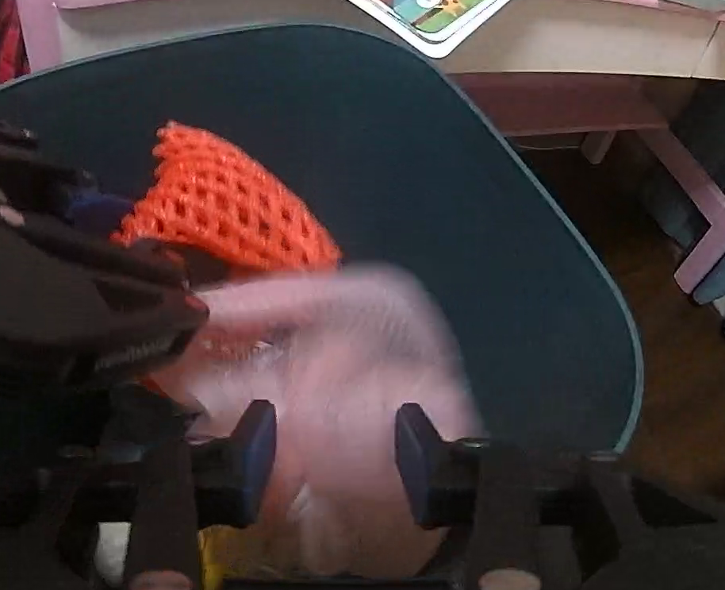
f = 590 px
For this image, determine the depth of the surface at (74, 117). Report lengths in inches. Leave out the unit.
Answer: 8.6
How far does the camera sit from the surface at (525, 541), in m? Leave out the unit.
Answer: 0.066
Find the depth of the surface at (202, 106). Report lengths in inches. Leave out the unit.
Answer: 9.8
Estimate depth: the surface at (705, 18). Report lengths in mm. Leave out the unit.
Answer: 425
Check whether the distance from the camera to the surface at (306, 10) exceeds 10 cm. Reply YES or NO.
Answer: YES.
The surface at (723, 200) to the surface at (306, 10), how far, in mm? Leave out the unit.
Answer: 1078
